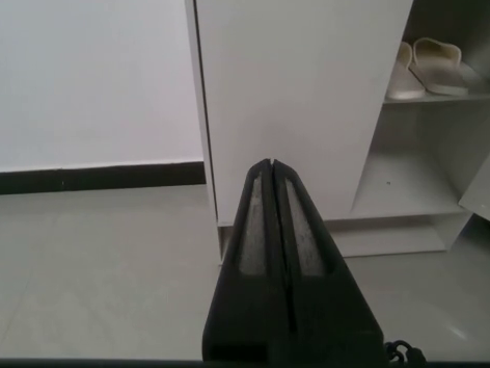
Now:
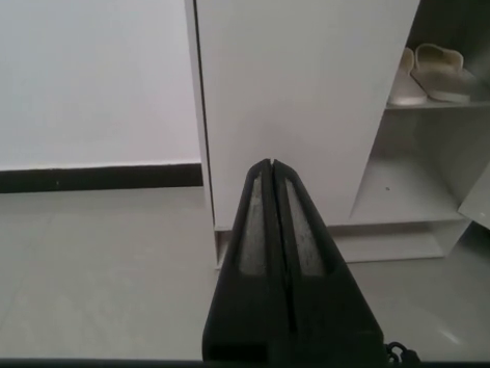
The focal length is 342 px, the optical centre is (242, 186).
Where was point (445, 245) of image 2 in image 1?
[447, 239]
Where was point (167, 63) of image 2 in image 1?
[168, 63]
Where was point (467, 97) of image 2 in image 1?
[465, 90]
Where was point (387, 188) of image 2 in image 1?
[388, 183]
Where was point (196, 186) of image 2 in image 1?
[199, 184]
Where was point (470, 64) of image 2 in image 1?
[468, 58]
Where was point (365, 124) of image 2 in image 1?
[364, 118]
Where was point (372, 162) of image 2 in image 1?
[371, 157]
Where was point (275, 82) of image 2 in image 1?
[274, 79]
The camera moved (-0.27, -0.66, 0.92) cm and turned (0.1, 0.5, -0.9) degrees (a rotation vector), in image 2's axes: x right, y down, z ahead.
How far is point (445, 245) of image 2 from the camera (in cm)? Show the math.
Match in image 1: (447, 239)
Lens distortion: small
With the camera's turn undone = (447, 239) rotated by (-0.1, -0.5, 0.9) degrees = (442, 243)
Disparity in x = 442 - 445 = -3 px, too small to triangulate
Depth: about 81.0 cm
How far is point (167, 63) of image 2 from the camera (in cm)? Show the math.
Match in image 1: (168, 63)
Lens distortion: small
With the camera's turn undone = (168, 63) rotated by (-0.1, -0.5, 0.9) degrees = (167, 62)
Disparity in y = 62 - 63 = -1 px, too small to triangulate
Depth: about 75.6 cm
